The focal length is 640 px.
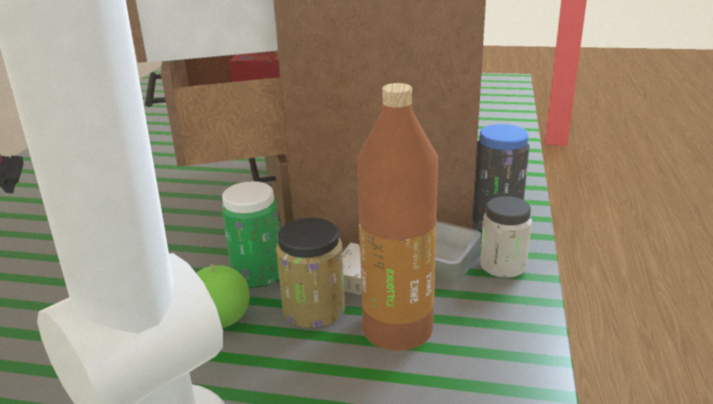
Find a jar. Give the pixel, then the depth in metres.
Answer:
[499, 166], 0.937 metres

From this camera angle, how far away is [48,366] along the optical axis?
29.78 inches

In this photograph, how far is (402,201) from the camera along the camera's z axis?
0.666 metres

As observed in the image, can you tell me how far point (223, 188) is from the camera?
3.804 ft

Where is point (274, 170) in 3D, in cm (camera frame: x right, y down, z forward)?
(-13.1, -5.0, 101.2)

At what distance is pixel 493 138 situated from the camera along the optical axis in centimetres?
93.2

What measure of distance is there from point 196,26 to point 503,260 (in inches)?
19.83

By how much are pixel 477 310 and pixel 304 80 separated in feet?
1.231

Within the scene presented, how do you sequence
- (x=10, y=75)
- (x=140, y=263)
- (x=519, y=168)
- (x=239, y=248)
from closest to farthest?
(x=10, y=75) < (x=140, y=263) < (x=239, y=248) < (x=519, y=168)

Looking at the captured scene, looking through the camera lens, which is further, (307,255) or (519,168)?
(519,168)

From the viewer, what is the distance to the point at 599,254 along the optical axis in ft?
8.099

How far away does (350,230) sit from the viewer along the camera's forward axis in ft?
3.141

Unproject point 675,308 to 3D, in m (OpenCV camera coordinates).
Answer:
(1.085, 0.362, 2.163)

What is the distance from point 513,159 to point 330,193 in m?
0.272

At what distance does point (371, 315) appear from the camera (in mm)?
755

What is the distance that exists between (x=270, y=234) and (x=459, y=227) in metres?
0.285

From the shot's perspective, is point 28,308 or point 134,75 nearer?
point 134,75

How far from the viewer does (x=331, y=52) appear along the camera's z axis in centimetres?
82.7

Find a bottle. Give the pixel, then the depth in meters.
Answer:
[397,225], 0.680 meters
